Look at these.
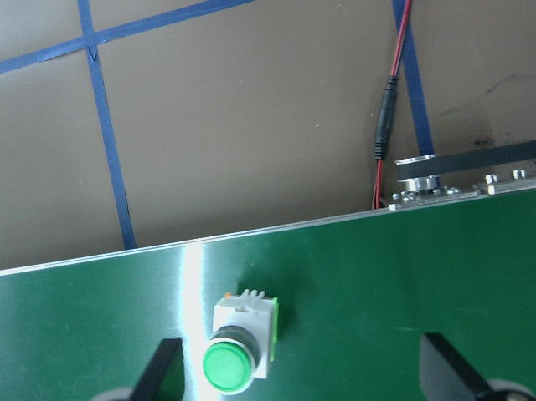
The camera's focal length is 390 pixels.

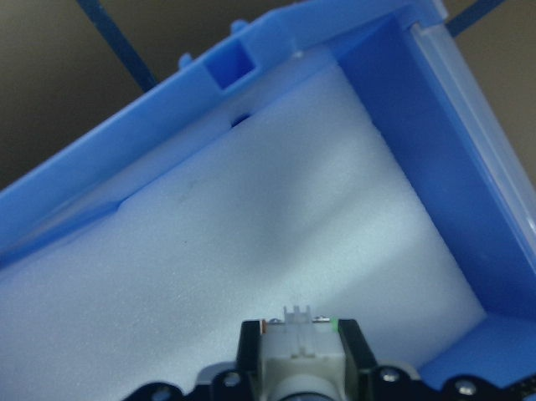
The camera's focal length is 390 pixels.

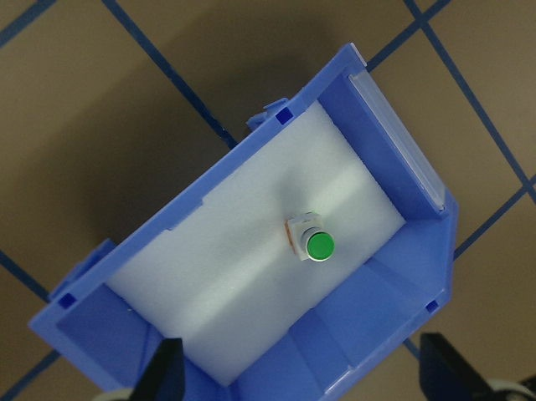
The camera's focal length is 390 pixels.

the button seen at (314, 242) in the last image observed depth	36.0 cm
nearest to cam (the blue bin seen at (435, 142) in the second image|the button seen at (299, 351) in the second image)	the button
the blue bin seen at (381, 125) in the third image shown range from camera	33.8 cm
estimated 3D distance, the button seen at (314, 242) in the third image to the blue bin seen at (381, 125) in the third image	12.1 cm
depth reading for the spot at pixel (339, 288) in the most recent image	42.6 cm
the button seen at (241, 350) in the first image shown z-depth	20.4 cm
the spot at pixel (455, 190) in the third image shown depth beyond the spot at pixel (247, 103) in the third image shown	6.1 cm
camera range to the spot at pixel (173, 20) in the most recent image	36.6 cm
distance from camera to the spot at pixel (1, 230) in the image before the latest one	9.4 cm
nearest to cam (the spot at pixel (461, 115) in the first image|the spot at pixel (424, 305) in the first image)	the spot at pixel (424, 305) in the first image
